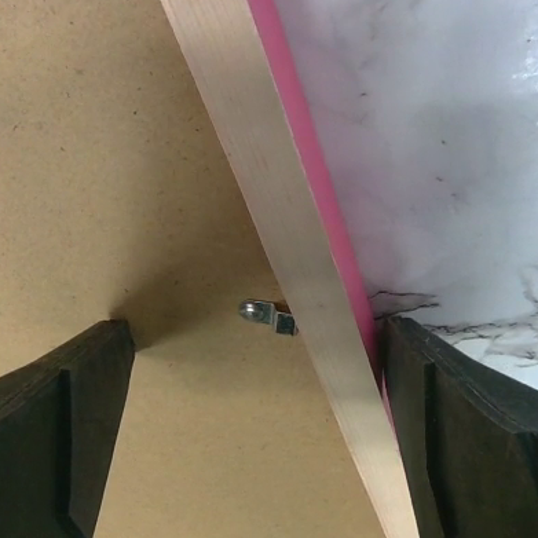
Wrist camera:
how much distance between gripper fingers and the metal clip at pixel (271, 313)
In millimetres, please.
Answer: approx 8 millimetres
